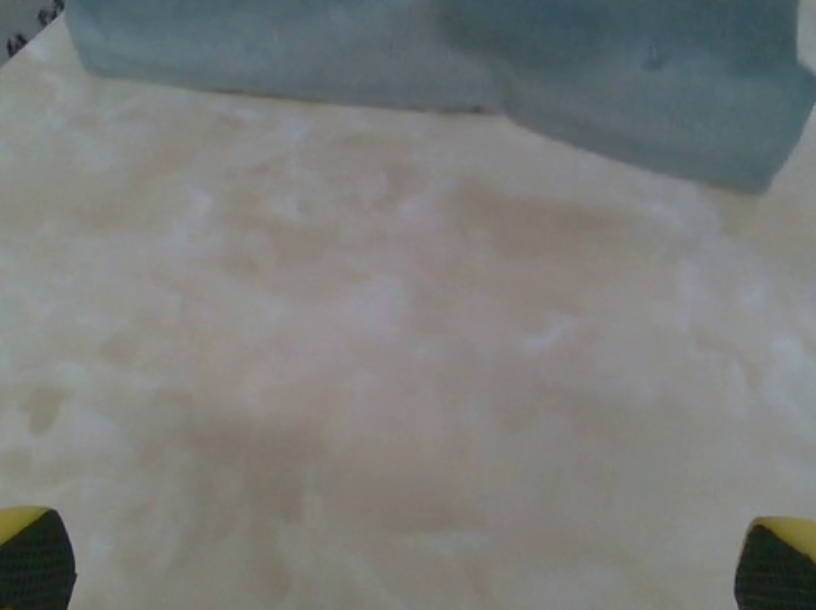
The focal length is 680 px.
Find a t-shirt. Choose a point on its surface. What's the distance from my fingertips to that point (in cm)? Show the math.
Where the fingertips would meet: at (401, 548), depth: about 9.4 cm
T-shirt: at (510, 7), depth: about 21.0 cm
Forward = object depth - fingertip depth = 21.0 - 9.4 = 11.6 cm
Right of the fingertips: about 3.5 cm
Down from the fingertips: about -12.7 cm
Distance = sqrt(forward^2 + right^2 + down^2) = sqrt(11.6^2 + 3.5^2 + (-12.7)^2) = 17.6 cm
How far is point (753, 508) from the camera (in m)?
0.156
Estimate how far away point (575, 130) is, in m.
0.222
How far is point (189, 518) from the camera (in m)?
0.158
